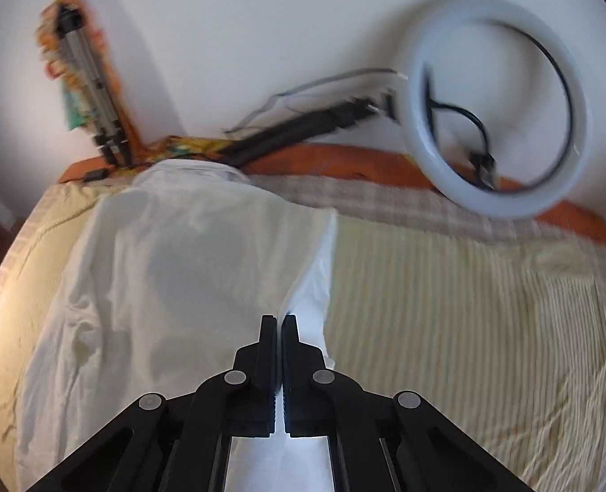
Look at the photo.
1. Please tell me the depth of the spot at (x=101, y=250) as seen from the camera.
25.4 cm or so.
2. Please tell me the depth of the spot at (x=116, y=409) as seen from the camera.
16.2 cm or so.
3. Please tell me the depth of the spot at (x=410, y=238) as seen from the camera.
25.5 cm or so.
